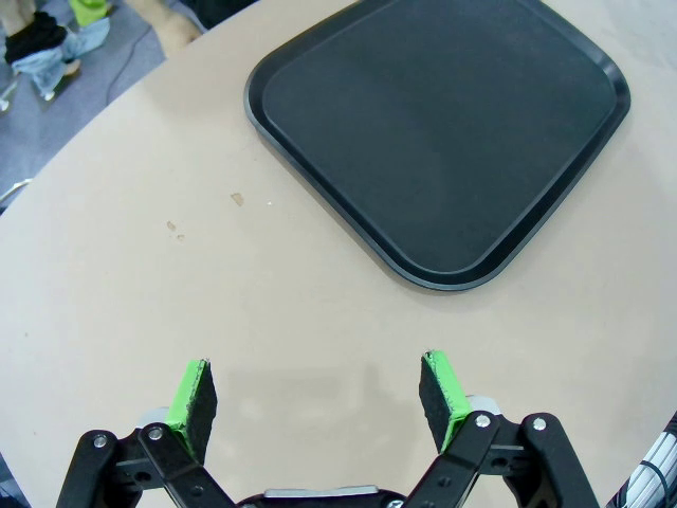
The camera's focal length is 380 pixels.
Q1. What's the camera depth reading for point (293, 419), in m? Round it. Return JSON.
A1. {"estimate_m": 0.25}

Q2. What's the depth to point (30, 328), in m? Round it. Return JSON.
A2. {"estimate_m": 0.27}

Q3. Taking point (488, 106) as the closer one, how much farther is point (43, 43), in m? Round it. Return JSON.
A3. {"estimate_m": 0.79}

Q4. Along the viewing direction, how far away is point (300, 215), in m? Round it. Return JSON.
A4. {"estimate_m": 0.28}

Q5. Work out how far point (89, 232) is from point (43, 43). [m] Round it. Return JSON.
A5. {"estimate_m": 1.57}

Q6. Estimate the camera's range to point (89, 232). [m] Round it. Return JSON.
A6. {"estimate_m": 0.28}

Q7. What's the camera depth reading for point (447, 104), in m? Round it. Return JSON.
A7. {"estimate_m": 0.29}

